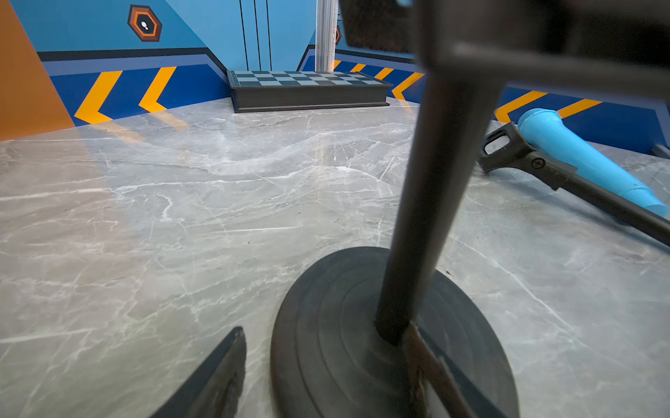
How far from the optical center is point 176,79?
42.6cm

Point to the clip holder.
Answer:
(515, 152)

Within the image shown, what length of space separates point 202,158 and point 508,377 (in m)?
0.304

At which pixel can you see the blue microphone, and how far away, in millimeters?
(580,155), 276 millimeters

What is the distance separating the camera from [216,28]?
1.486ft

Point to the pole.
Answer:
(434,181)

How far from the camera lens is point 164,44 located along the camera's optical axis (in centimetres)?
39.3

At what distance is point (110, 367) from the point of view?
4.25 inches

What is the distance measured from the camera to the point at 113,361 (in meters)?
0.110

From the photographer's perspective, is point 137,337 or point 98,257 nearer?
point 137,337

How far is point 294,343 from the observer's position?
107 millimetres

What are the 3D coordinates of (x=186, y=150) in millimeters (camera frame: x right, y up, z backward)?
(-170, 61, -283)

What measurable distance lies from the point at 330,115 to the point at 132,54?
322 millimetres

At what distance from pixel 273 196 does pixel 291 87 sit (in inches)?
10.79

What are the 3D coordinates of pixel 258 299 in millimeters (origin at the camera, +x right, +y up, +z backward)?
(-41, -52, -139)

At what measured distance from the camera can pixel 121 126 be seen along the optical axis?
1.064ft

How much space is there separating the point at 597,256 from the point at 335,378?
23.3 cm

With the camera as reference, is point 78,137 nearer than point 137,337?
No

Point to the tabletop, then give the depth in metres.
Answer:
(181, 217), 0.190 metres

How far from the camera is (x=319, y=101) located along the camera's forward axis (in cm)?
44.8

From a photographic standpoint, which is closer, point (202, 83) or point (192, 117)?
point (192, 117)
